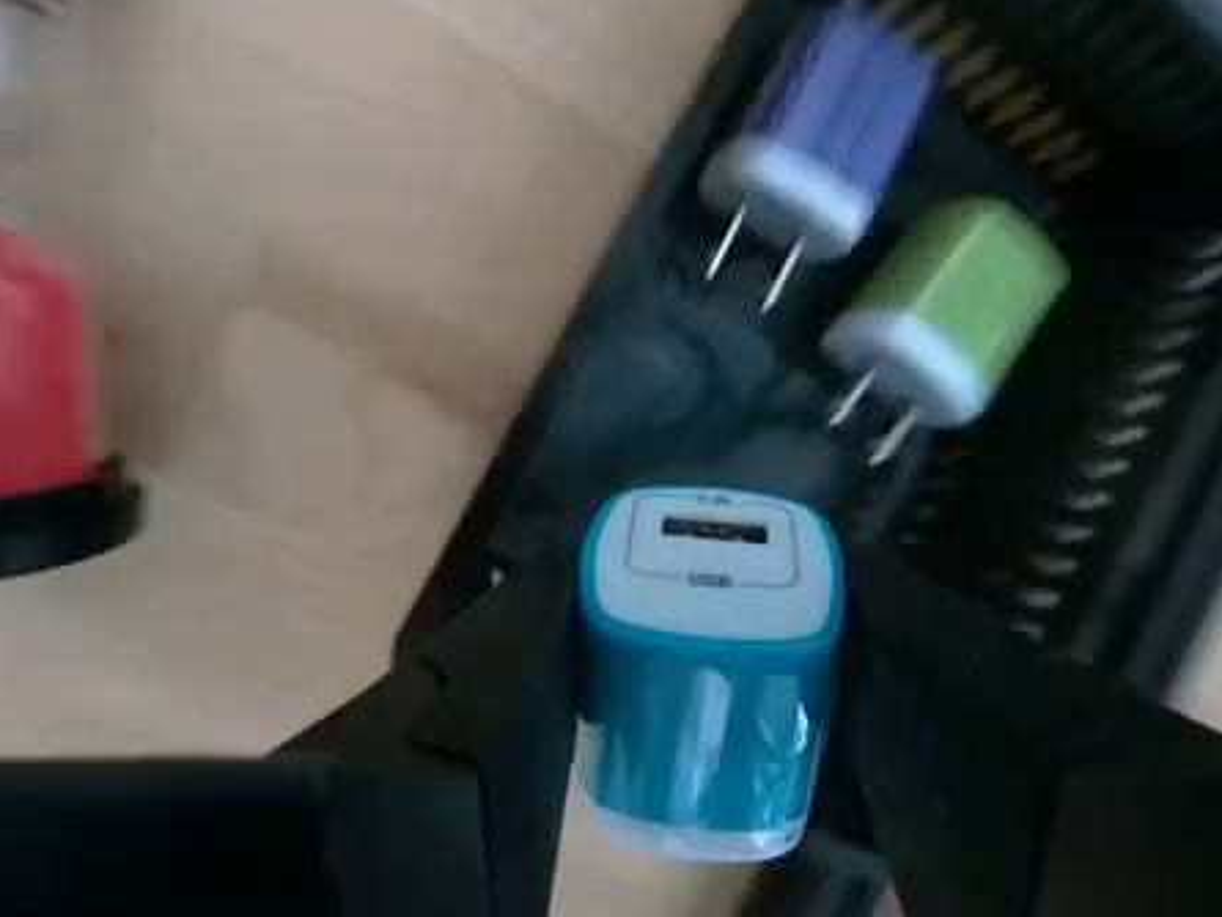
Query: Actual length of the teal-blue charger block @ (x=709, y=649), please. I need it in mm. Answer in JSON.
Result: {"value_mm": 39}
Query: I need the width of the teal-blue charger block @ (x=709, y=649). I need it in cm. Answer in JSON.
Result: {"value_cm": 2.5}
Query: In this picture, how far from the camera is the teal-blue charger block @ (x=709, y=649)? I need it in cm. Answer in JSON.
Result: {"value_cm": 8.3}
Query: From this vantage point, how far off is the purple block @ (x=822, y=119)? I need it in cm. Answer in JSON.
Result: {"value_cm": 15.9}
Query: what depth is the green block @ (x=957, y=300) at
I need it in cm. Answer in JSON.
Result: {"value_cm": 17.5}
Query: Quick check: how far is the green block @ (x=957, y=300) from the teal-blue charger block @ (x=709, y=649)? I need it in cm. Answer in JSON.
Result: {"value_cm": 11.8}
